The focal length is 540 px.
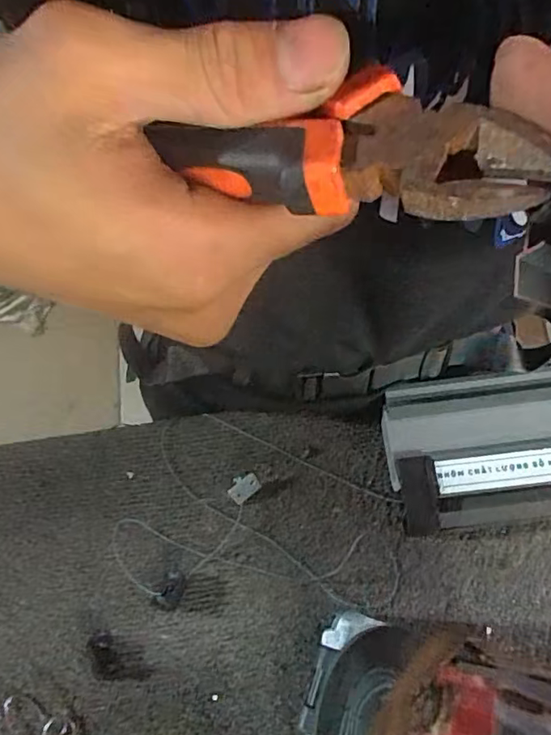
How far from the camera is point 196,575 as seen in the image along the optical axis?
33.7 centimetres

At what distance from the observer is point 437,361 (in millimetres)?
362

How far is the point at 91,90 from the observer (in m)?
0.133

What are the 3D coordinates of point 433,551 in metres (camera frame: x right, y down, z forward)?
(0.103, 0.121, 0.336)

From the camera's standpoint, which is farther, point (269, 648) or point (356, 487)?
point (356, 487)

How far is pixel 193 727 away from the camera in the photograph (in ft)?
0.973

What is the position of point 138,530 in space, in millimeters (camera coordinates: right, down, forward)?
(-92, 111, 354)

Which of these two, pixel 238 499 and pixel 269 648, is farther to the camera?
pixel 238 499

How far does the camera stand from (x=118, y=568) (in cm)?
34.3

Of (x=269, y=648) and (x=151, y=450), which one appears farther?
(x=151, y=450)

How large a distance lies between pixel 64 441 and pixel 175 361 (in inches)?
4.14

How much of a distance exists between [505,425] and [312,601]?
0.172 m

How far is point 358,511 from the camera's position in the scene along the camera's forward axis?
0.351 metres

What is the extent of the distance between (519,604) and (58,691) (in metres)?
0.291

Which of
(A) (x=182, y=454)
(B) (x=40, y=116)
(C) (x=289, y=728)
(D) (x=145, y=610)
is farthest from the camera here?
(A) (x=182, y=454)

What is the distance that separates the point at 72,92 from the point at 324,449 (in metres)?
0.279

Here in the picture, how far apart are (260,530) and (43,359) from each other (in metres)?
1.517

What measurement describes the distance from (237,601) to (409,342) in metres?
0.194

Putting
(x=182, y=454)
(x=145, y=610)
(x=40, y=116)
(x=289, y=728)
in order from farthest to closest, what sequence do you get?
1. (x=182, y=454)
2. (x=145, y=610)
3. (x=289, y=728)
4. (x=40, y=116)

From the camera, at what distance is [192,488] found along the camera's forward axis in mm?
365

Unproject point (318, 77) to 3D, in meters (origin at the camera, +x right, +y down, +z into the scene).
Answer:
(0.010, -0.067, 0.134)

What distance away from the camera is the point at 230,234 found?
143 mm

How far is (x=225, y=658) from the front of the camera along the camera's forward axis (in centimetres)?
31.4
